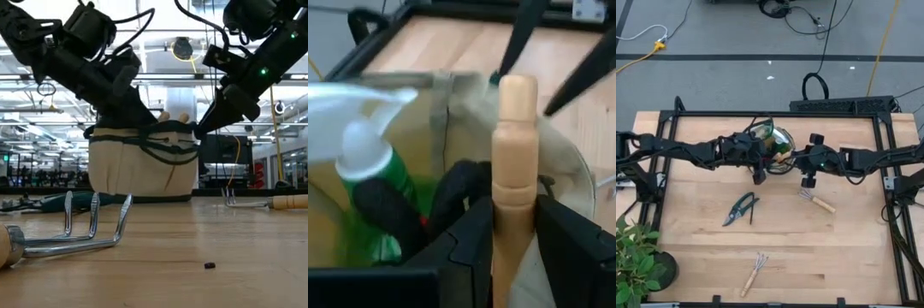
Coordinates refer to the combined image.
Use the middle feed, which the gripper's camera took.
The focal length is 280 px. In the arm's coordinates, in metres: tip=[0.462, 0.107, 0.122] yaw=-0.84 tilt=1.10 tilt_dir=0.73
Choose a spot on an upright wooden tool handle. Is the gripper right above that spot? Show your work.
Upright wooden tool handle: pixel (514, 154)
Where the gripper would land: (511, 205)
Gap right in the picture: about 0.000 m
Gap up in the picture: about 0.003 m
Picture right, in the arm's axes = (cos(yaw), sin(yaw)) = (cos(-0.84), sin(-0.84)) = (0.667, -0.745)
Picture up, in the arm's axes = (-sin(yaw), cos(yaw)) = (0.745, 0.667)
Move = gap right * picture right + gap up * picture up = 0.000 * (0.667, -0.745) + 0.003 * (0.745, 0.667) = (0.002, 0.002) m
New position = tip + move = (0.462, 0.107) + (0.002, 0.002) = (0.464, 0.109) m
Distance to move = sqrt(0.002^2 + 0.002^2) = 0.003 m
Lined up (within 0.02 m)? 0.003 < 0.02, so yes
